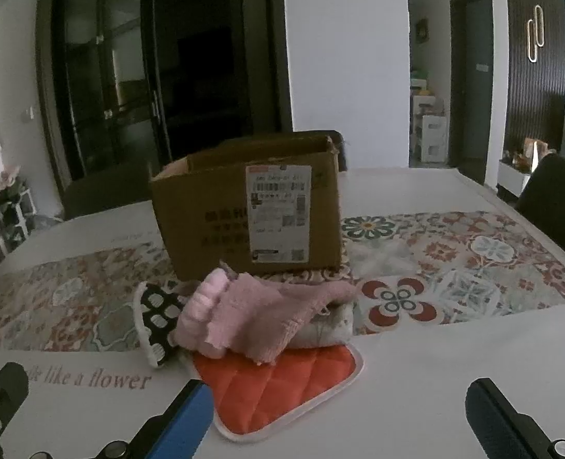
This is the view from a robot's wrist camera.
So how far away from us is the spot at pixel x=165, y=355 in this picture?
about 29.1 cm
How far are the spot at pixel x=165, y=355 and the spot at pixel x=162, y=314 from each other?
about 4.6 cm
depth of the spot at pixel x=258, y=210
about 38.4 cm
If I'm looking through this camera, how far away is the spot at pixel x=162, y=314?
about 31.9 cm
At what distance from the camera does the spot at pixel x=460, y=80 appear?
about 296.6 cm
